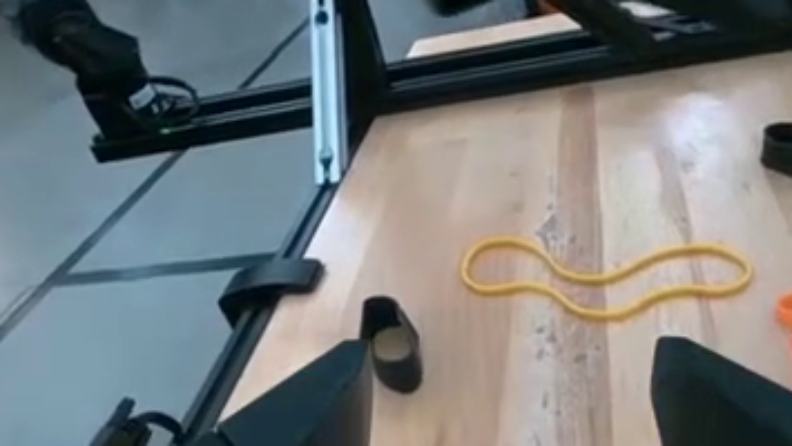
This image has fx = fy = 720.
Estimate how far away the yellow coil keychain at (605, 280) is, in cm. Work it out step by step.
Physical size: about 14.5 cm
Edges: (460, 275), (745, 285)
Apparent size = sqrt((745 - 460)^2 + (285 - 275)^2) = 285 px
Depth = focal length * physical size / apparent size = 720 * 14.5 / 285 = 36.6 cm
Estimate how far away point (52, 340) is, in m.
2.029
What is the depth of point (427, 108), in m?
0.611
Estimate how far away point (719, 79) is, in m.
0.527
